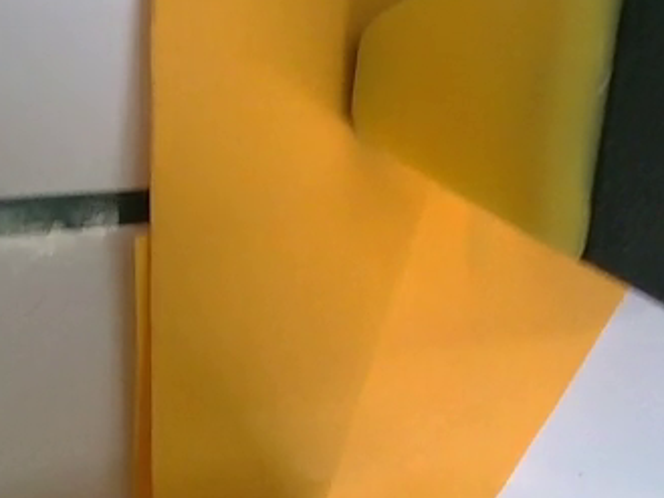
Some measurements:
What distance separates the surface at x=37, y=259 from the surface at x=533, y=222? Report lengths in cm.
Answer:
Around 5.1 centimeters, point to point.
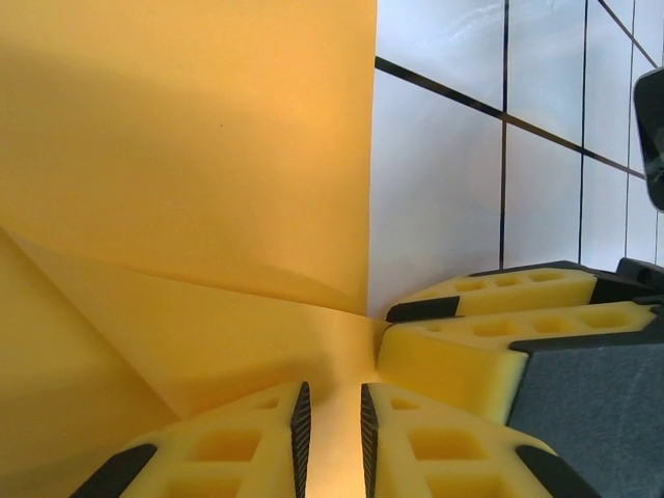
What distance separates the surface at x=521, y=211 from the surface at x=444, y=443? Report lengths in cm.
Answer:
Around 15.5 centimeters, point to point.
